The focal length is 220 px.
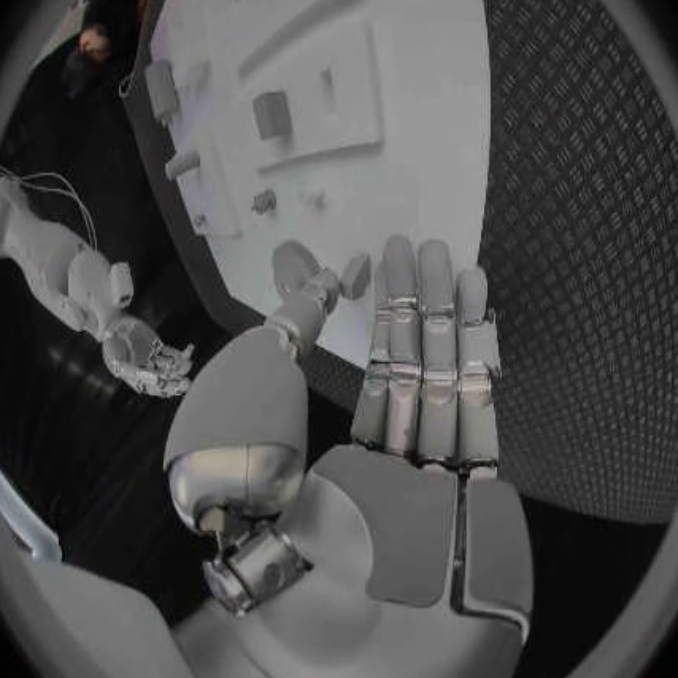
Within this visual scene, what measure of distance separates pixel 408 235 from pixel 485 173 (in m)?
0.050

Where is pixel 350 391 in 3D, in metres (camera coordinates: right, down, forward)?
(0.014, 0.056, 0.284)

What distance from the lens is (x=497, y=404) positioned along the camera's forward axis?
139 millimetres

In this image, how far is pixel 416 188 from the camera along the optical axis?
9.4 centimetres

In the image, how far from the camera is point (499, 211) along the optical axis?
7.7 centimetres

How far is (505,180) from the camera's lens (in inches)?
2.67

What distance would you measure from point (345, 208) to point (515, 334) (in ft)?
0.401

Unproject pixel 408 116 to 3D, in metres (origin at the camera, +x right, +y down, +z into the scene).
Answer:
(0.032, -0.081, 0.075)

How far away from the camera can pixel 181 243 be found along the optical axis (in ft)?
1.446

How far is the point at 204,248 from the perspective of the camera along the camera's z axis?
0.347 meters

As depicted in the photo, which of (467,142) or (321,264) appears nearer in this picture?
(467,142)

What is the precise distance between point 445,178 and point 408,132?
2.5 centimetres

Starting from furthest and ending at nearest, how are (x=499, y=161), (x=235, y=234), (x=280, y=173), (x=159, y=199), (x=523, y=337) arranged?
(x=159, y=199), (x=235, y=234), (x=280, y=173), (x=523, y=337), (x=499, y=161)

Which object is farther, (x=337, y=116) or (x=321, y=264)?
(x=321, y=264)

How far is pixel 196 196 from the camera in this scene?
0.712 ft

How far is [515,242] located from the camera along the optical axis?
0.079 m

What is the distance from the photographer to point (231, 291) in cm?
36.1

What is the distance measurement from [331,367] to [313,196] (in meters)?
0.188

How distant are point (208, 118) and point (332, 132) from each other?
15.7 cm

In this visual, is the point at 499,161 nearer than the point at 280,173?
Yes

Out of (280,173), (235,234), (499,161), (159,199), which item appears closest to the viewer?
(499,161)

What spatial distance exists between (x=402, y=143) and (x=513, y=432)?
0.622 feet

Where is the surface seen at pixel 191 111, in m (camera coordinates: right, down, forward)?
(-0.165, -0.197, 0.151)
